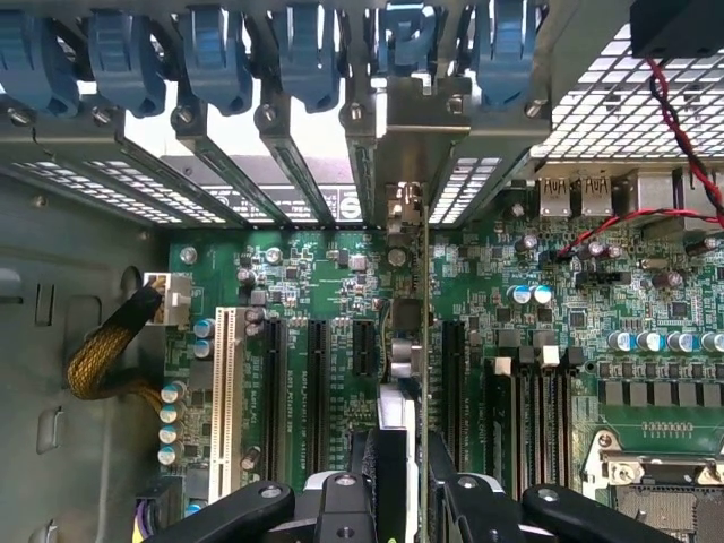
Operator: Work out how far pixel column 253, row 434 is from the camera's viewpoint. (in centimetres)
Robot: 20.5
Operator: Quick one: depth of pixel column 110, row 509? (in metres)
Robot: 0.183
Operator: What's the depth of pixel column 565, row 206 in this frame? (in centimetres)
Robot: 19.3
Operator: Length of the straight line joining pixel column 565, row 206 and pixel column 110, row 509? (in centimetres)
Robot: 23.2
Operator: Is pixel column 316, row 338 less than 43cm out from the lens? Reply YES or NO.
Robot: YES.
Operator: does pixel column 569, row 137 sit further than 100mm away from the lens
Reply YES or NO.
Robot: YES.
